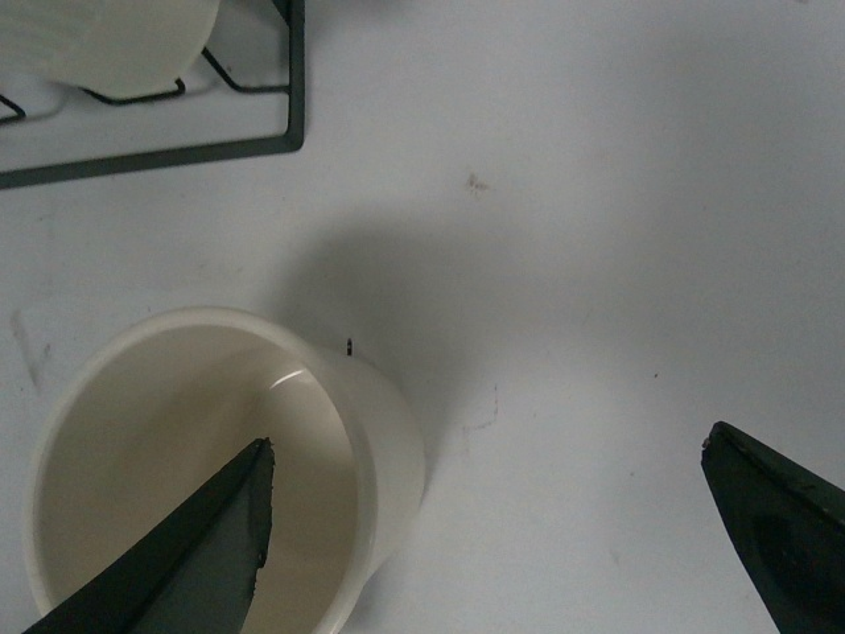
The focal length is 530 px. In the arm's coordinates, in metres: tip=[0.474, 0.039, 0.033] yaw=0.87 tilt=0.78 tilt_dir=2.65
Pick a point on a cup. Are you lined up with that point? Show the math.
Cup: at (271, 390)
Where the gripper would land if lowered vertically: (494, 446)
Offset right in the picture ≈ -0.092 m
Offset up in the picture ≈ 0.022 m
Picture right, in the arm's axes = (cos(yaw), sin(yaw)) = (cos(0.87), sin(0.87)) = (0.645, 0.764)
Picture up, in the arm's axes = (-sin(yaw), cos(yaw)) = (-0.764, 0.645)
Move = offset right × picture right + offset up × picture up = -0.092 × (0.645, 0.764) + 0.022 × (-0.764, 0.645) = (-0.076, -0.056) m
New position = tip + move = (0.474, 0.039) + (-0.076, -0.056) = (0.398, -0.017) m
Distance to move = √((-0.076)² + (-0.056)²) = 0.094 m
Lined up (within 0.02 m)? 0.094 ≥ 0.02, so no
